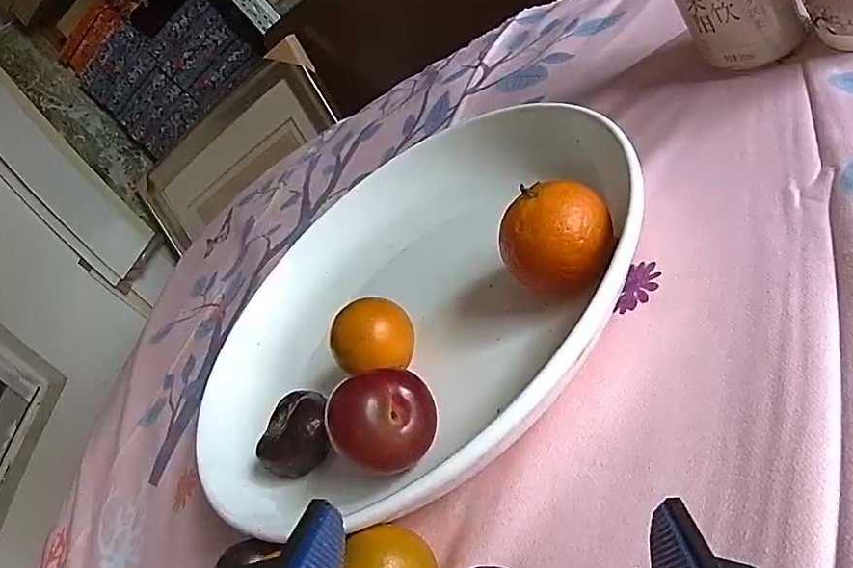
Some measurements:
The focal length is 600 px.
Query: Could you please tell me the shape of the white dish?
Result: Oval, with a raised rim
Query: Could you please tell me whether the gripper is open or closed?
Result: The gripper is open, with its two fingers apart.
Query: Guess how far the red plum at (383, 421) is from the lens. Measure in mm.
Result: 202 millimetres
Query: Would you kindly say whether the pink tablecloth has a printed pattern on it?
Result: Yes, it does
